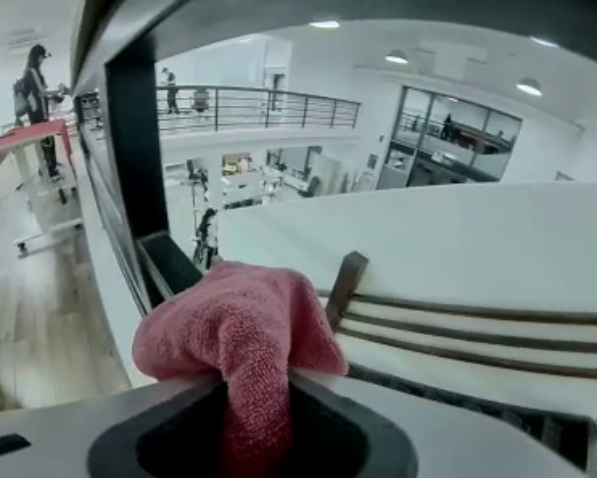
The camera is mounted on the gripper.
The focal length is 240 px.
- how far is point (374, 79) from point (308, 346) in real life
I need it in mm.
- approx. 10107 mm
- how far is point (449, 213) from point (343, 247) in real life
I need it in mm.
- approx. 902 mm
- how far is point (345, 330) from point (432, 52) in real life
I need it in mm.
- approx. 6953 mm
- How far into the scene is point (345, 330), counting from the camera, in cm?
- approx. 232.6 cm
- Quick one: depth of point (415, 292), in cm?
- approx. 175.5 cm
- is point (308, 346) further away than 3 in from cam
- yep
